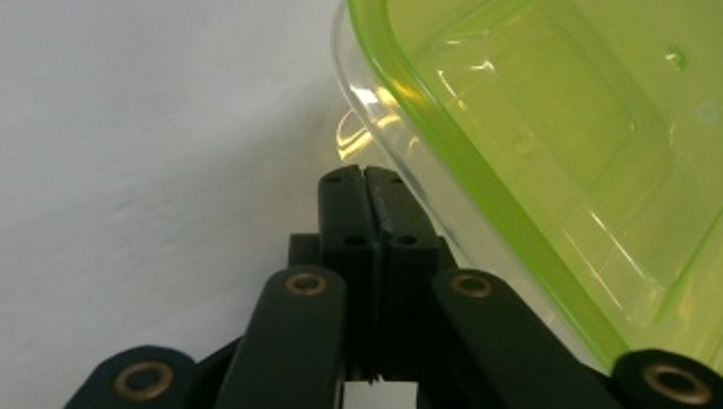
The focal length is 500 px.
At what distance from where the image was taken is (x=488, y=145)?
156mm

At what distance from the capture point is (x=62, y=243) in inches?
4.01

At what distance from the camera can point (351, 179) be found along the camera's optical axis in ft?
0.35

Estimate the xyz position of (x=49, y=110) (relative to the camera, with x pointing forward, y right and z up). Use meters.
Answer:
(0.107, -0.070, 0.021)

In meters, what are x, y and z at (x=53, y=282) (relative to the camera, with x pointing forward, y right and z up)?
(0.099, -0.065, -0.016)

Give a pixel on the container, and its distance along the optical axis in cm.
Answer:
(584, 119), 18.0 cm

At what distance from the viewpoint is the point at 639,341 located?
0.17m

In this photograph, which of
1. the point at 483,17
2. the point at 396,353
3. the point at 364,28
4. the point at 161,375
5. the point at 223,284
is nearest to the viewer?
the point at 161,375

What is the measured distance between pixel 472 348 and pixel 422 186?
74 millimetres

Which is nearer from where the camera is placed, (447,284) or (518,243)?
(447,284)

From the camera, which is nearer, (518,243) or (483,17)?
(518,243)

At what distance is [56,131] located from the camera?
4.20 inches

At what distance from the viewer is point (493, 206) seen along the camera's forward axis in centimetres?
14.0

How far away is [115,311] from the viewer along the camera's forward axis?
10.2cm

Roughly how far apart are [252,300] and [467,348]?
0.07 metres

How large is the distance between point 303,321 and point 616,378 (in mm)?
40

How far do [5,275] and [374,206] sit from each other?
76 millimetres

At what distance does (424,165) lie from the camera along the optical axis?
5.29 inches
